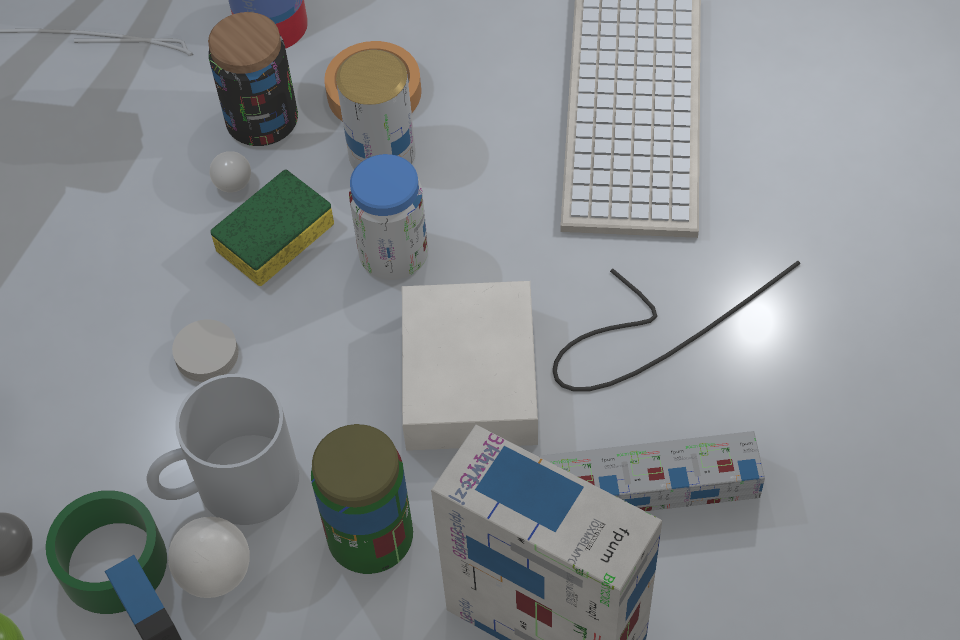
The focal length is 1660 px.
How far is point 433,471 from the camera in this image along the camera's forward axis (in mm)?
1447

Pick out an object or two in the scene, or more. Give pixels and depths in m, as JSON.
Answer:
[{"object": "can", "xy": [375, 106], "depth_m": 1.523}]

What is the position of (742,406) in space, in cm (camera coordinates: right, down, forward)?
(23.3, 7.7, 147.1)

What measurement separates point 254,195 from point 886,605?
0.685m

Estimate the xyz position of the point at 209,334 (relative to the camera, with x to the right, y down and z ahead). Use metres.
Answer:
(-0.247, 0.013, 1.513)

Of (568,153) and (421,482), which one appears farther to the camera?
(568,153)

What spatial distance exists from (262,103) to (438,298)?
0.274 metres

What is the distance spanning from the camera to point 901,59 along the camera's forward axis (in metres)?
1.680

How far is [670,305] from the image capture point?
60.27 inches

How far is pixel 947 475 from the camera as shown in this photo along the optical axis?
56.22 inches

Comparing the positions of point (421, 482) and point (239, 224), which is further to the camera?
point (239, 224)

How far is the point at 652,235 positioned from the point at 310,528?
0.429 meters

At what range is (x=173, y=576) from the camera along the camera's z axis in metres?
1.360

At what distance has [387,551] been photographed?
136.5 centimetres

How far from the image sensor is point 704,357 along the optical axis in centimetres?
150.0

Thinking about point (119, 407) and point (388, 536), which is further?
point (119, 407)

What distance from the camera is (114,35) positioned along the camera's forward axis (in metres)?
1.729

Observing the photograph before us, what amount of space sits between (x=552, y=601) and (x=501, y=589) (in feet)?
0.178
